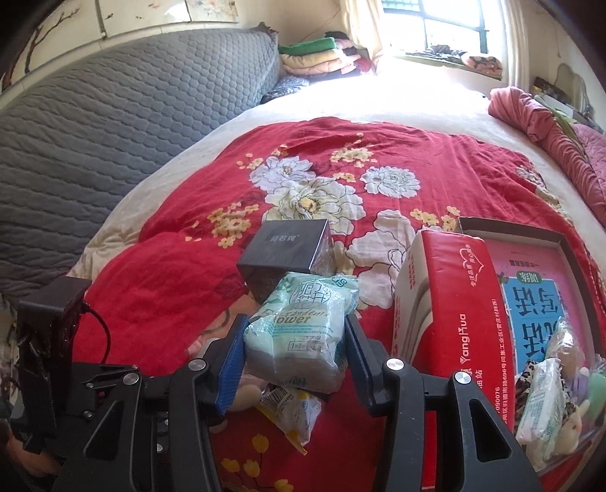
Question: I need the actual distance from the open red box @ (455, 322) to the pale green tissue pack @ (303, 326), not the on-screen one.
Answer: My estimate is 9.1 centimetres.

Question: I need the actual distance from the spot at pixel (278, 77) to the spot at pixel (359, 70), not the on-screen one.
Answer: My estimate is 65.9 centimetres.

Question: I need the actual distance from the spot at pixel (321, 415) to the spot at pixel (227, 100), not the on-screen one.
Answer: My estimate is 120.8 centimetres.

Question: I need the actual distance from the spot at pixel (238, 286) to the spot at pixel (437, 281), not the on-screen one.
Answer: My estimate is 21.7 centimetres.

